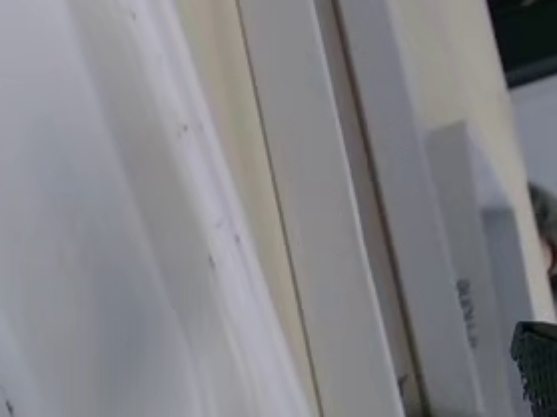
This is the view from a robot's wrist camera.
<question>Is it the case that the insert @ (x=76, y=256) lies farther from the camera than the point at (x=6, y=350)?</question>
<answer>yes</answer>
